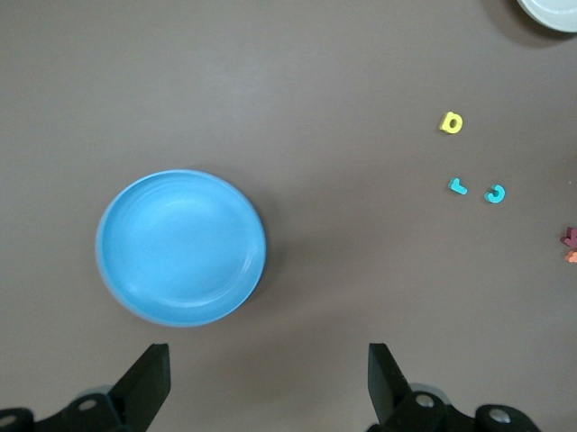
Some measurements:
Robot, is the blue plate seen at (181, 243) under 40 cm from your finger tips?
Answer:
yes
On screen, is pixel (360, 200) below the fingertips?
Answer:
no
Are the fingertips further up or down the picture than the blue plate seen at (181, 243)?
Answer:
down
